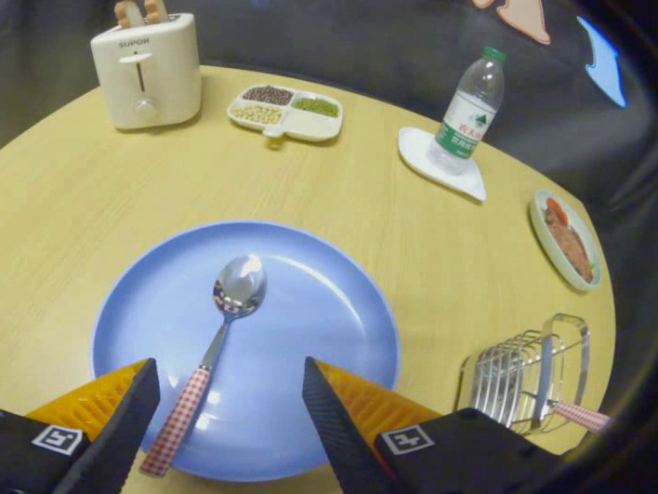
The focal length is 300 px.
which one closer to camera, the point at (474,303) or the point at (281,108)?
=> The point at (474,303), it seems.
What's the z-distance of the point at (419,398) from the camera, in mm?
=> About 218 mm from the camera.
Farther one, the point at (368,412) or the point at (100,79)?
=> The more distant is the point at (100,79).
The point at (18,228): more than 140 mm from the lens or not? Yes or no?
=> yes
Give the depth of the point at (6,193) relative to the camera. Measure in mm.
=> 214 mm or so.
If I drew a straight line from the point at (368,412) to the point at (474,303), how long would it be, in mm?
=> Just about 234 mm.
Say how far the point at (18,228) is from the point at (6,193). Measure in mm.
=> Best guess: 92 mm.
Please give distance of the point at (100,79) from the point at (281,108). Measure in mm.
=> Straight line: 256 mm.
